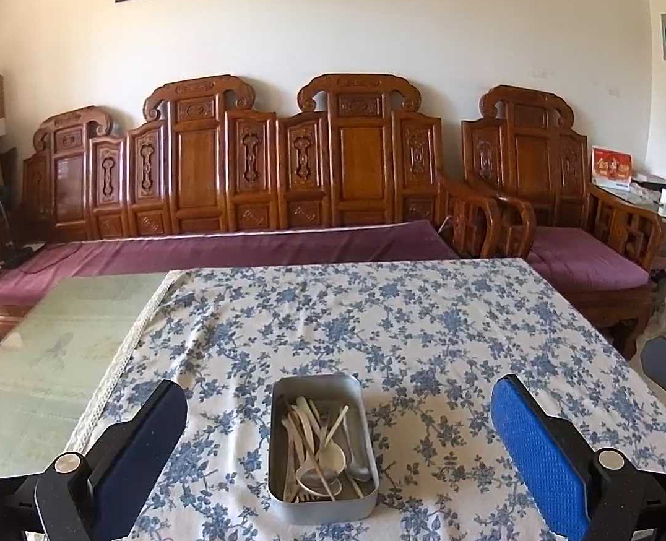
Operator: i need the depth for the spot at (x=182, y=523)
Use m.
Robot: approximately 0.35m
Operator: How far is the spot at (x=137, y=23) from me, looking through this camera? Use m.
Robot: approximately 1.31m
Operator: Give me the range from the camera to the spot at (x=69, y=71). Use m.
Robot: approximately 1.36m
